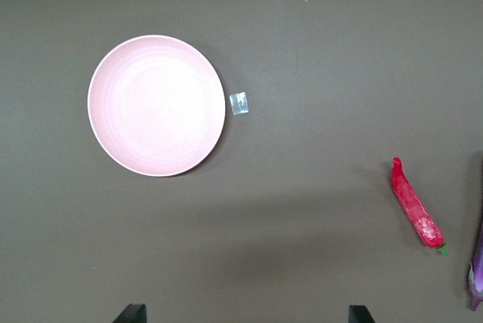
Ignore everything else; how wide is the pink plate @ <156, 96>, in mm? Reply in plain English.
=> Edge to edge, the pink plate @ <156, 96> spans 196 mm.
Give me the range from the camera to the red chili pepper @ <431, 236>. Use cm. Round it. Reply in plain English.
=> In camera coordinates, the red chili pepper @ <431, 236> has a depth of 51 cm.
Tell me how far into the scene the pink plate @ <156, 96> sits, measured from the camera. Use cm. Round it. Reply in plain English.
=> The camera sees the pink plate @ <156, 96> at a depth of 50 cm.
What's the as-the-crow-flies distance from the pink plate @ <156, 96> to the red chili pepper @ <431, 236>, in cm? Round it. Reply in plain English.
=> From the pink plate @ <156, 96> to the red chili pepper @ <431, 236> it is 46 cm.
